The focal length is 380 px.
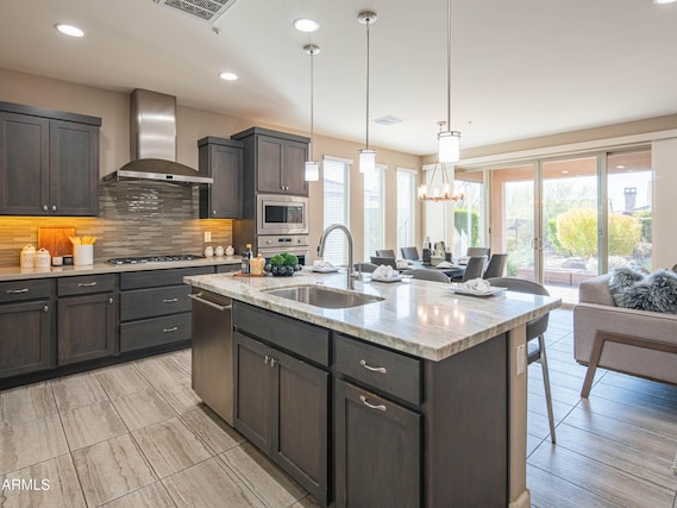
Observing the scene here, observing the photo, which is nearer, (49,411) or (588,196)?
(49,411)

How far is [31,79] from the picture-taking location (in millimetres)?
3702

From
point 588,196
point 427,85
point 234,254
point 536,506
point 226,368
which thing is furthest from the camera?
point 588,196

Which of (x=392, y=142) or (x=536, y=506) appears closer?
(x=536, y=506)

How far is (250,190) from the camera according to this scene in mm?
4656

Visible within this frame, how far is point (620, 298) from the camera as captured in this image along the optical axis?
2.89 meters

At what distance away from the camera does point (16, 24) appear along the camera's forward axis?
2.82 meters

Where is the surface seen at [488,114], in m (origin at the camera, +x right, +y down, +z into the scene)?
(2.00, -1.85, 5.03)

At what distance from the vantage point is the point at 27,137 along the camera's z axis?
3384 mm

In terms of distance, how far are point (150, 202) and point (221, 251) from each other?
0.96 metres

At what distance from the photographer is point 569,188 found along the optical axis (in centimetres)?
610

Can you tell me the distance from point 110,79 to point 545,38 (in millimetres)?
3979

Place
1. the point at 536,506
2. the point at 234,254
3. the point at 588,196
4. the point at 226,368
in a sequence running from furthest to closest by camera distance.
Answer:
the point at 588,196, the point at 234,254, the point at 226,368, the point at 536,506

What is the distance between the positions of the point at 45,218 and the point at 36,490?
9.13 feet

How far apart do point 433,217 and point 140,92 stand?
5.52 metres

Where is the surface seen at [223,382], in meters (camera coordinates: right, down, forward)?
(-0.74, 0.82, 2.45)

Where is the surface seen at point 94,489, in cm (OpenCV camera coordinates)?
(-122, 118, 193)

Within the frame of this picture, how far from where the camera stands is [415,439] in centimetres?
127

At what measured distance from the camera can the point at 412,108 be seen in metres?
4.78

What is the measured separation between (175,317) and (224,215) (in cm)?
135

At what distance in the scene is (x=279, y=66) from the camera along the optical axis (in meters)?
3.54

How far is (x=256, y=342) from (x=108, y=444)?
118 centimetres

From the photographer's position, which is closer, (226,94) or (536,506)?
(536,506)
